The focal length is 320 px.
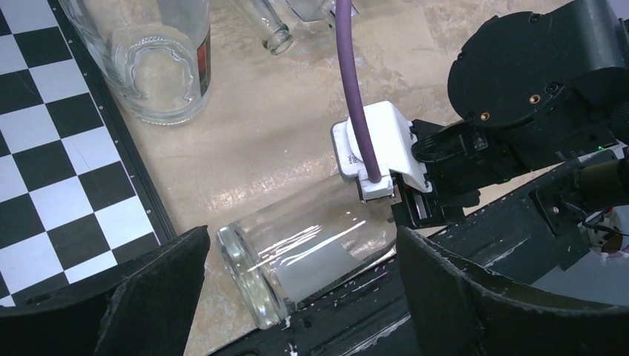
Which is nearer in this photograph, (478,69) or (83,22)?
(478,69)

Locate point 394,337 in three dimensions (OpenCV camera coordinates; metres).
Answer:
(0.080, 0.166, 0.338)

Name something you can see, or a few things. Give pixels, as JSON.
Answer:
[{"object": "bottle", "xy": [297, 256]}]

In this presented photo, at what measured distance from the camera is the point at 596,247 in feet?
1.487

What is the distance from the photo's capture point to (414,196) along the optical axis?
0.241 metres

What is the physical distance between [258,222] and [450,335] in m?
0.251

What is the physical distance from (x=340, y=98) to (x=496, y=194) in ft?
0.817

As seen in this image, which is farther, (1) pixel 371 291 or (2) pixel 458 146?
(1) pixel 371 291

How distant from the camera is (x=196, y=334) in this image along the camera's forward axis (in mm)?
289

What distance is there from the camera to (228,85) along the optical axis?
354mm

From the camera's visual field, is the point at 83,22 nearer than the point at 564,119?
No

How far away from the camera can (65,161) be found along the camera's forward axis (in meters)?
0.272

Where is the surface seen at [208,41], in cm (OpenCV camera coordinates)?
(-8.8, -11.0, 25.0)

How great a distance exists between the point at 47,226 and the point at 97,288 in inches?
9.65

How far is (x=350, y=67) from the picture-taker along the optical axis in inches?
5.51

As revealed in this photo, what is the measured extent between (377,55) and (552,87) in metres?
0.315

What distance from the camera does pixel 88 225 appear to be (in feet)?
0.874

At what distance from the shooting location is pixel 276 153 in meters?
0.353
